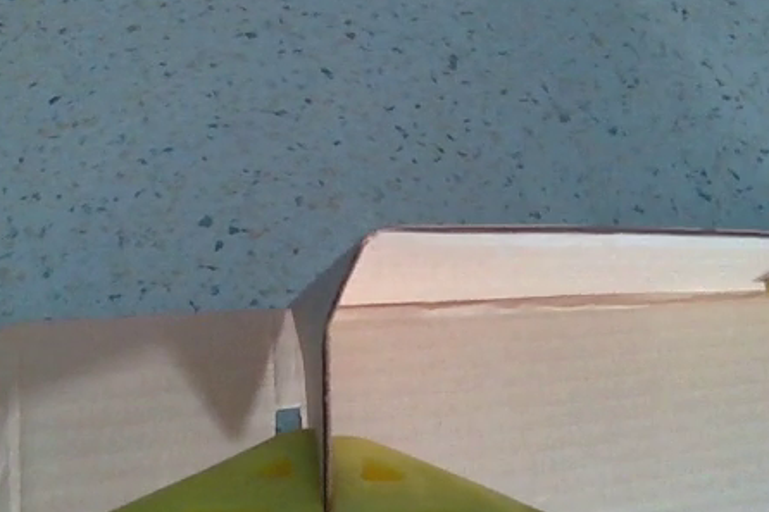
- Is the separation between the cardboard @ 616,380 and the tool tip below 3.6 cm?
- No
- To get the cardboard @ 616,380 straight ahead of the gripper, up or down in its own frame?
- Down
